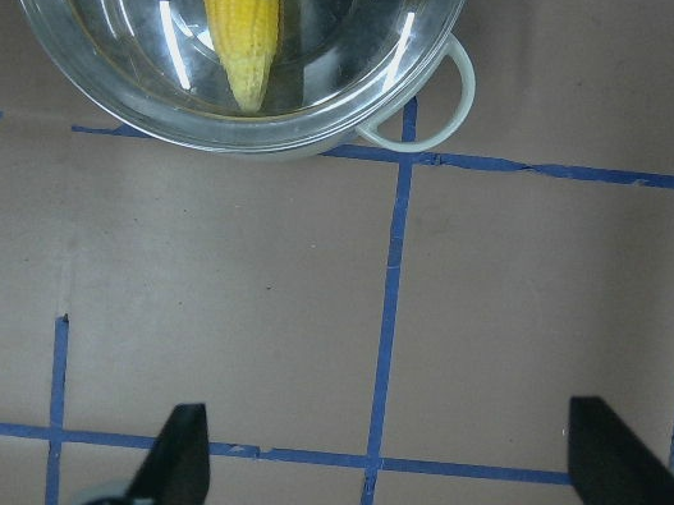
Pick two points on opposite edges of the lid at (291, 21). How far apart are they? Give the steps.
True size ≈ 21.3 cm
Edge pixels: (32, 21), (453, 21)
Size in pixels = 453 - 32 = 421 px
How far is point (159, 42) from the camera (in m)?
0.386
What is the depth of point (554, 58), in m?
0.442
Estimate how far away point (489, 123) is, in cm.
44.5
